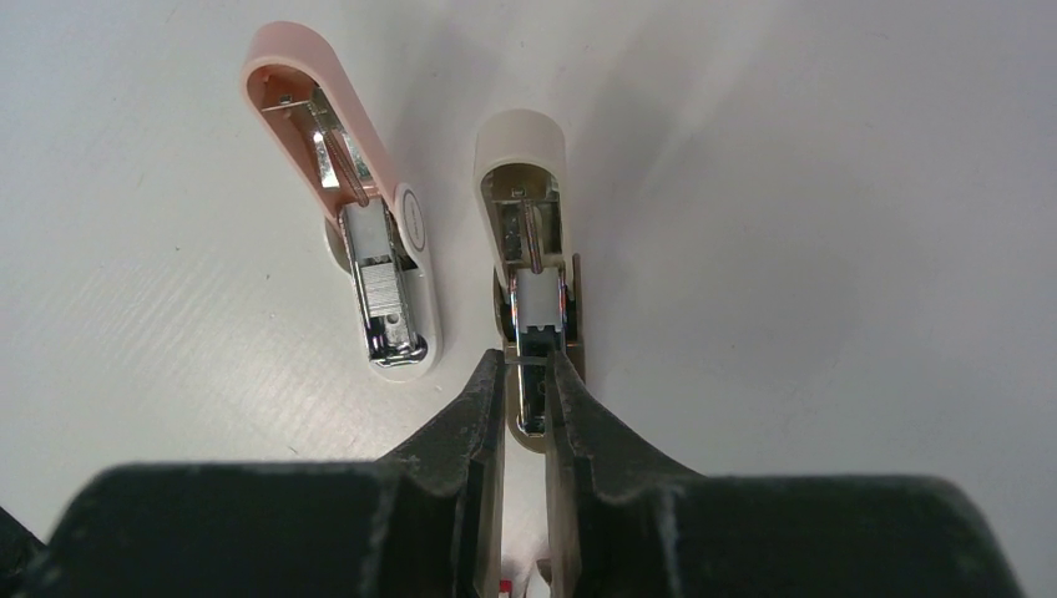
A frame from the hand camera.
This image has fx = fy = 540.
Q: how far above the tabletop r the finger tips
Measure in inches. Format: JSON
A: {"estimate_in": 1.5}
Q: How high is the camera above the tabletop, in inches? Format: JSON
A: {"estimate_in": 7.4}
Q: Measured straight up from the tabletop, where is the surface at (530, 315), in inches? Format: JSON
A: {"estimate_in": 0.9}
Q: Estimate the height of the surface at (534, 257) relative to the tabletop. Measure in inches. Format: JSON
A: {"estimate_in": 1.3}
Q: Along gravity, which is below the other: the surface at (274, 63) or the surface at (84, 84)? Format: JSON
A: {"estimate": "surface at (84, 84)"}
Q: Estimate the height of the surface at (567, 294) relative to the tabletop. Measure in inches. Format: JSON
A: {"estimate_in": 0.8}
